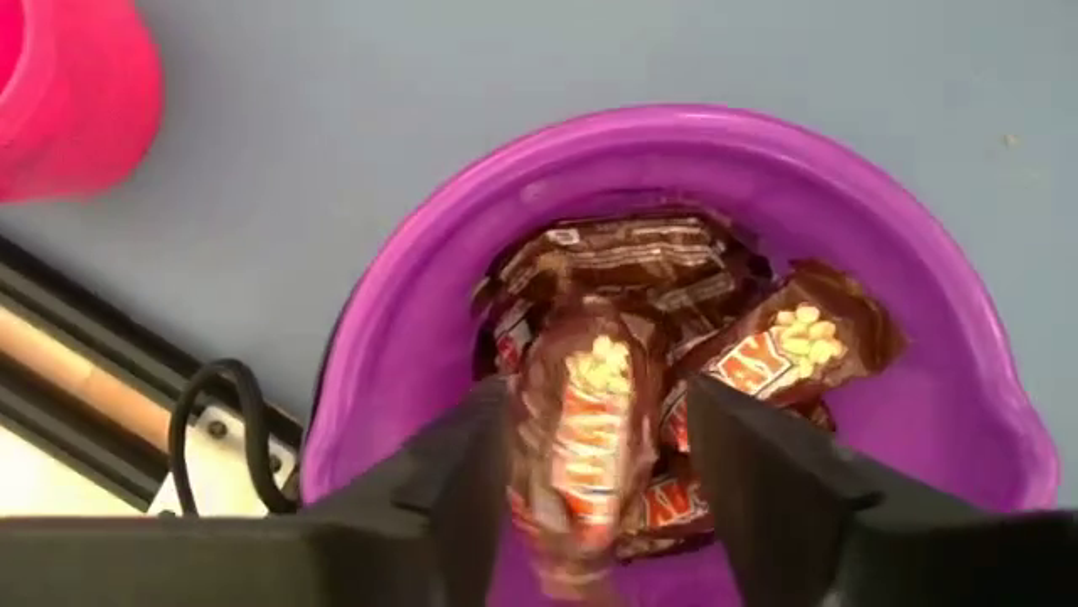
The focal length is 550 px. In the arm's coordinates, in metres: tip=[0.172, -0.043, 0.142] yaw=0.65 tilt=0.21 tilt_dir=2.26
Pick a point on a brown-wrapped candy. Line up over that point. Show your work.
Brown-wrapped candy: pixel (817, 338)
Going straight down, the gripper lands at: (584, 367)
Offset right in the picture ≈ 0.060 m
Offset up in the picture ≈ 0.007 m
Picture right, in the arm's axes = (cos(yaw), sin(yaw)) = (cos(0.65), sin(0.65)) = (0.796, 0.605)
Picture up, in the arm's axes = (-sin(yaw), cos(yaw)) = (-0.605, 0.796)
Move = offset right * picture right + offset up * picture up = 0.060 * (0.796, 0.605) + 0.007 * (-0.605, 0.796) = (0.044, 0.042) m
New position = tip + move = (0.172, -0.043) + (0.044, 0.042) = (0.216, -0.001) m
Length of the move = sqrt(0.044^2 + 0.042^2) = 0.061 m
Already lined up (within 0.02 m)? 0.061 >= 0.02, so no
